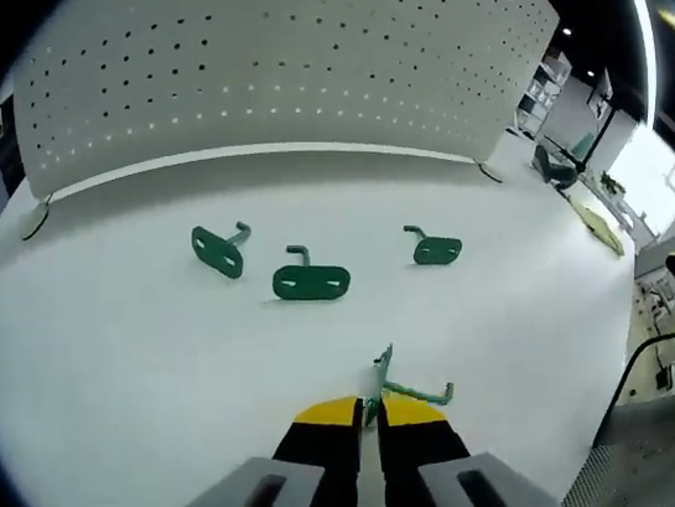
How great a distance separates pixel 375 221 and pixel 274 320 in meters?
0.124

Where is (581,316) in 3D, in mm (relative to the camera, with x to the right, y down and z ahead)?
(283, 68, 199)

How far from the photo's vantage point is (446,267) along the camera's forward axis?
0.202m

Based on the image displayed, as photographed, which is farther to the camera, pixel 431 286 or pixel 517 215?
pixel 517 215

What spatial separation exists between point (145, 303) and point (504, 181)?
1.764 ft

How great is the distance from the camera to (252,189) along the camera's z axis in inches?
8.68

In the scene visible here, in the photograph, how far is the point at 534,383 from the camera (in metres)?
0.136

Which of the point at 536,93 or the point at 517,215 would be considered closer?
the point at 517,215

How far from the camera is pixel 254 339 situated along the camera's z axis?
0.430 ft

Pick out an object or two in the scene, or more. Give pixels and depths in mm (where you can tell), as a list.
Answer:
- white table (110,367)
- green hook assembly (383,382): 125 mm
- white perforated mounting plate (271,70): 203 mm

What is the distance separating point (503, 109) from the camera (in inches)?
12.98

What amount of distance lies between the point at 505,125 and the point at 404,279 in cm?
40.2

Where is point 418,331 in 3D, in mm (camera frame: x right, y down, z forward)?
(50, 49, 154)

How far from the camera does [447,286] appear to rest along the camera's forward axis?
7.31 inches

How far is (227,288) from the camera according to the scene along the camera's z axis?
149 millimetres

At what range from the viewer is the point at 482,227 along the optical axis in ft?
0.855

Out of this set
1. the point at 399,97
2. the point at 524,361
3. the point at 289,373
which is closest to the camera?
the point at 289,373

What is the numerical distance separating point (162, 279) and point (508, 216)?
1.278 ft
